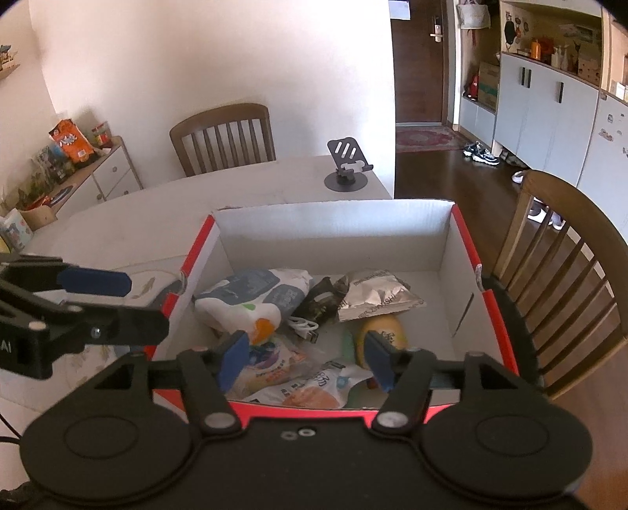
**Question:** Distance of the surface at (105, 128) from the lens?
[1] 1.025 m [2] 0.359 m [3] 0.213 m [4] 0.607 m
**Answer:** 1

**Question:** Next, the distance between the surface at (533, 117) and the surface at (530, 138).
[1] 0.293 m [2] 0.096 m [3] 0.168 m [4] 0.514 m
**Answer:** 3

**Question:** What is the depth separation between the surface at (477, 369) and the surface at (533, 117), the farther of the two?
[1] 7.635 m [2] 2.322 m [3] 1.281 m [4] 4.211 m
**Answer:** 3

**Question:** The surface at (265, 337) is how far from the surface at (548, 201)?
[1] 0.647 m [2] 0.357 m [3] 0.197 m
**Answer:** 1

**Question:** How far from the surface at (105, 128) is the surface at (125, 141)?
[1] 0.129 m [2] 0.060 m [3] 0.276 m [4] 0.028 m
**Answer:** 1

